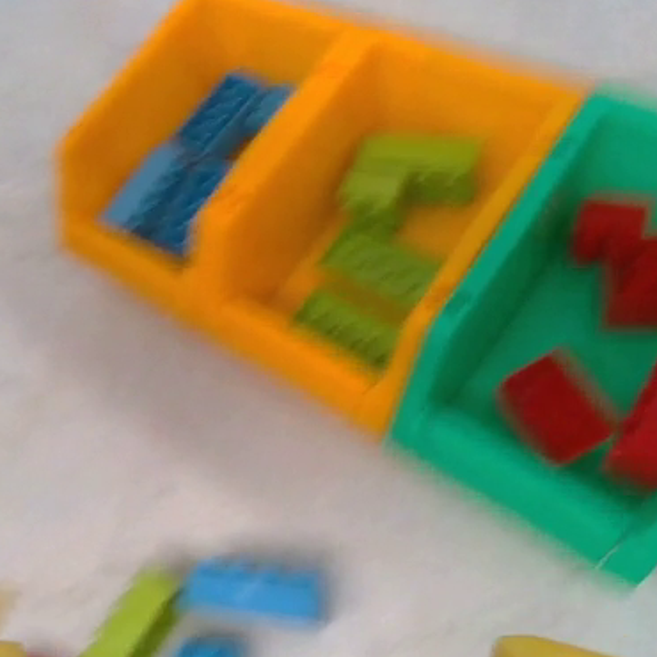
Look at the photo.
A grasp on the blue brick at x=286, y=595 requires a jaw opening of about 2.3cm.
Measured in 3D, the distance from the blue brick at x=286, y=595 to the small red lego at x=654, y=435 is 17.4cm.
The blue brick at x=286, y=595 sits 31.9cm from the camera.
Based on the photo, the length of the blue brick at x=286, y=595 is estimated at 6.8cm.
